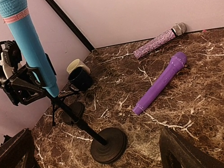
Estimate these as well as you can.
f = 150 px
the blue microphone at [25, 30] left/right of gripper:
Left.
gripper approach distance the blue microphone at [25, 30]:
12.7 centimeters.
